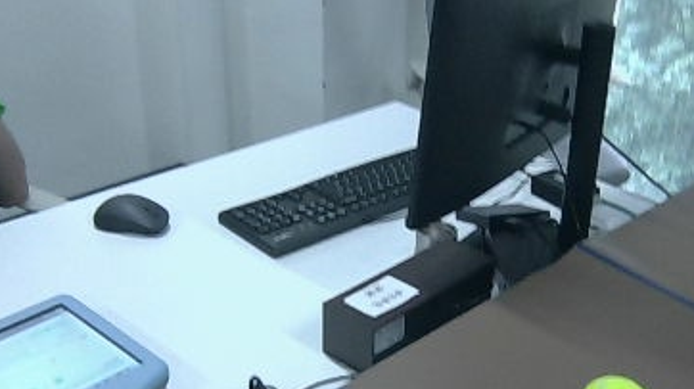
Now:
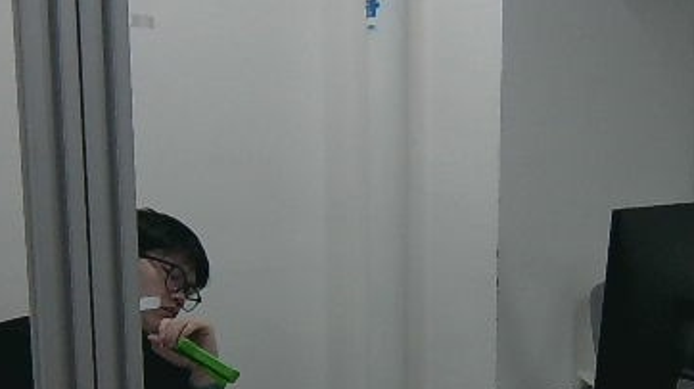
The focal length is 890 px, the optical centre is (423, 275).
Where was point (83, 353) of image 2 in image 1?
out of view
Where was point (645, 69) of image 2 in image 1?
out of view
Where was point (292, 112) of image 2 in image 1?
out of view
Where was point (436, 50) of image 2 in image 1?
out of view
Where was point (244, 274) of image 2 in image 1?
out of view
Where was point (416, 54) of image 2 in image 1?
out of view
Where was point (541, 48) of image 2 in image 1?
out of view
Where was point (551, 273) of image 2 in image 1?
out of view
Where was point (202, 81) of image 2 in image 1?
out of view
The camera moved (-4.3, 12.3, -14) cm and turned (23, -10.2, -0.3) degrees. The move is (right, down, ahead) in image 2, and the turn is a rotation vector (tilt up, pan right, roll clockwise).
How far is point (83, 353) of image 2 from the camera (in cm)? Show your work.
In image 1: out of view, so can't triangulate
Depth ≈ 55.7 cm
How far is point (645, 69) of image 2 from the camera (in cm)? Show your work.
In image 1: out of view, so can't triangulate
Depth ≈ 282.2 cm
